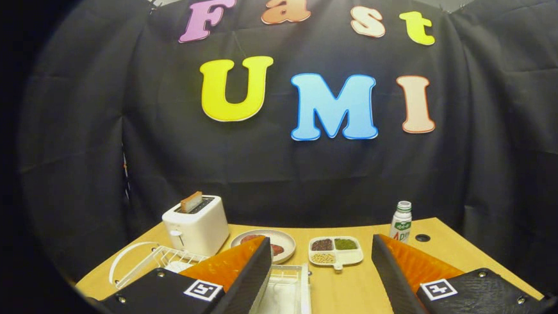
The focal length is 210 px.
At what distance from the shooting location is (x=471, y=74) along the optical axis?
0.65 metres

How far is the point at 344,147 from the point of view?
805 mm

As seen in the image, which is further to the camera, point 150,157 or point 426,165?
point 150,157

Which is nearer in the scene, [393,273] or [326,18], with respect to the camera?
[393,273]

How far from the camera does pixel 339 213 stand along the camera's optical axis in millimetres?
818

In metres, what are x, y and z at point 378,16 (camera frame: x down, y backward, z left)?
(-0.848, -0.756, -0.453)

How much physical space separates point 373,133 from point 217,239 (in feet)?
2.40

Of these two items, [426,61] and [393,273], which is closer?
[393,273]

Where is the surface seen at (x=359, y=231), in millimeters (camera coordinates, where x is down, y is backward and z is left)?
(294, -631, -262)

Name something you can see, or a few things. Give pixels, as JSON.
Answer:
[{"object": "white dish rack", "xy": [157, 257]}, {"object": "clear basket", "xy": [285, 309]}]

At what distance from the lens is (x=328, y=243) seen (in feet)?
1.84

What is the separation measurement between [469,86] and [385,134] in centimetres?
60.8

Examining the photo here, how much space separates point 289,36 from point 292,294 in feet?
3.48

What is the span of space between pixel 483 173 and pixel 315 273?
88.9cm

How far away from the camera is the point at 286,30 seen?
2.627 feet

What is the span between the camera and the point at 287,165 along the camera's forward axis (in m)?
0.82

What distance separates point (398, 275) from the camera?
76 mm

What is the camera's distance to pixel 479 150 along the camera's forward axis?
642 millimetres
